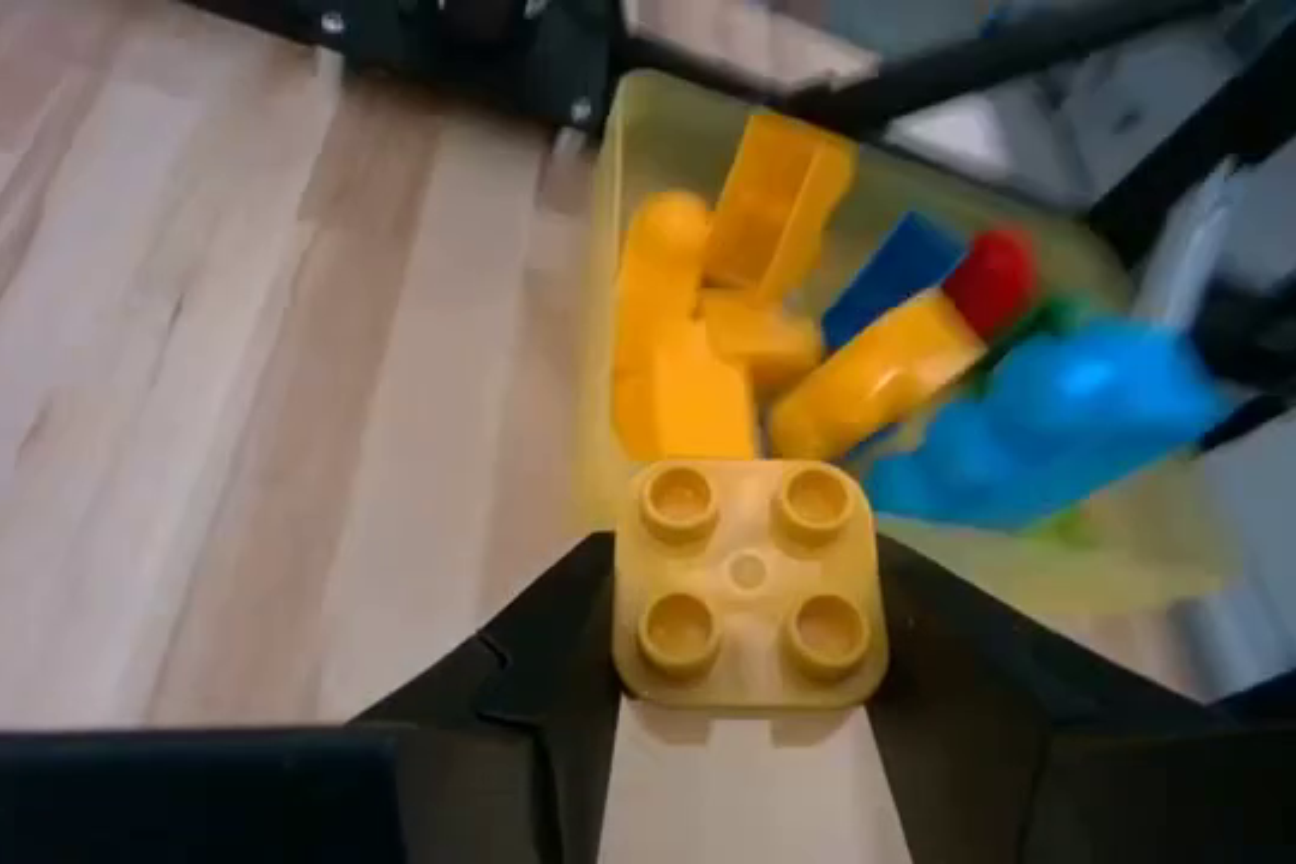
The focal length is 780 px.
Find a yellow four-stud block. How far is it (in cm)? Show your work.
Location: (750, 589)
Edges: (750, 459), (750, 709)
Size in pixels = 709 - 459 = 250 px
Real size ≈ 3.1 cm
Depth = focal length × real size / size in pixels = 780 × 3.1 / 250 = 9.7 cm
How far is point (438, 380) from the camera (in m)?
0.279
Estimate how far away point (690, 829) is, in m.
0.233
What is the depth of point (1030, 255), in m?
0.345
